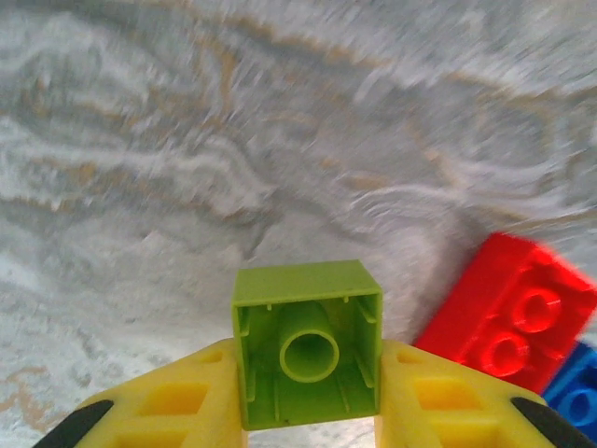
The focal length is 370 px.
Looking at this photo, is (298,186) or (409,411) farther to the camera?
(298,186)

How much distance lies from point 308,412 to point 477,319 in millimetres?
56

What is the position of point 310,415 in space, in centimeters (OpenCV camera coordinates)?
(0.2, 4.4, 8.5)

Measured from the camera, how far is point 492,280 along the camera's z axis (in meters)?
0.11

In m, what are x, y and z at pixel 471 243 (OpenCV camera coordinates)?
(0.057, 0.006, 0.124)

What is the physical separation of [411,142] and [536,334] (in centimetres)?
7.2

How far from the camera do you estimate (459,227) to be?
12.2cm

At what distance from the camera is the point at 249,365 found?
8.9cm

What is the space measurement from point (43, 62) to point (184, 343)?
0.09 meters

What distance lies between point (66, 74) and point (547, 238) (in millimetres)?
159

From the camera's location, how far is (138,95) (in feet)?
0.33

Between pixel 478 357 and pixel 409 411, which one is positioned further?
pixel 478 357

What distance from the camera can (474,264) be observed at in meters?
0.12

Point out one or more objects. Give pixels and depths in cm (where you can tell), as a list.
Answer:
- small yellow-green lego (307, 341)
- red brick (513, 322): 10.8 cm

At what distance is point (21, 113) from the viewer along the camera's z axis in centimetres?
9.7

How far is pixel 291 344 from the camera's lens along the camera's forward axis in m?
0.09

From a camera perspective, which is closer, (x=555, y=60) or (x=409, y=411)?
(x=409, y=411)

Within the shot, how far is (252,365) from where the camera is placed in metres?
0.09
